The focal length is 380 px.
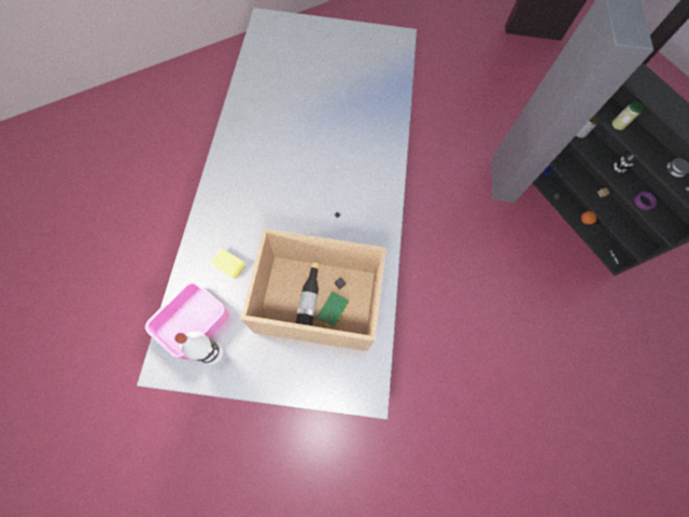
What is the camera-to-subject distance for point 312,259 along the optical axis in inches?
54.64

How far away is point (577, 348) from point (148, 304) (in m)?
2.379

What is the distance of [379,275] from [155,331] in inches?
30.75

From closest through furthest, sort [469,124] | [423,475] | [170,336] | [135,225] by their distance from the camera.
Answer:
1. [170,336]
2. [423,475]
3. [135,225]
4. [469,124]

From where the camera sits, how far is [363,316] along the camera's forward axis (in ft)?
4.474

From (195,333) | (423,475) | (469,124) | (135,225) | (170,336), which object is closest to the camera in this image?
(195,333)

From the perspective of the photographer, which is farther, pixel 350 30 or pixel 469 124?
pixel 469 124

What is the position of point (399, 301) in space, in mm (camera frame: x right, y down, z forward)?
(314, 241, 2168)

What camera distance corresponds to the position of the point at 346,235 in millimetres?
1480

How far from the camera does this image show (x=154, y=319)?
4.136 feet

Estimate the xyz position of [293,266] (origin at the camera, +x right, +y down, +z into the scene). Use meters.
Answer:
(-0.190, 0.030, 1.420)

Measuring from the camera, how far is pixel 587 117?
5.699ft

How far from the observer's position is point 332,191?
1550mm

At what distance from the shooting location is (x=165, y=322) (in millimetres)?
1322

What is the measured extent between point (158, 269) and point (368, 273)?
1.364 meters

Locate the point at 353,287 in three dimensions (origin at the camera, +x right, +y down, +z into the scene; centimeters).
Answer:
(3.4, 10.5, 140.2)

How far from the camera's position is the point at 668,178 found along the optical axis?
1794 mm

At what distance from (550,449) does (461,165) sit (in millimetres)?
1710

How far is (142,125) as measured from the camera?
2526 mm

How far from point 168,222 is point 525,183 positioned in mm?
2126

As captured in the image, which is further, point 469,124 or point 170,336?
point 469,124

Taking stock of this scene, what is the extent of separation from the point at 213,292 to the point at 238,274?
0.352 feet

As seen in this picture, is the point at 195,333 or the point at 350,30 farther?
the point at 350,30
